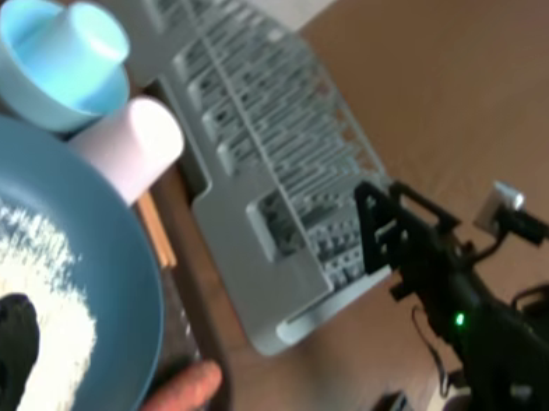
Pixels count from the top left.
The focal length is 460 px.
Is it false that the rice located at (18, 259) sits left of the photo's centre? no
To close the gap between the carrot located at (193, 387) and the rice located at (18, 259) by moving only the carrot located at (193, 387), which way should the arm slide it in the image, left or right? left
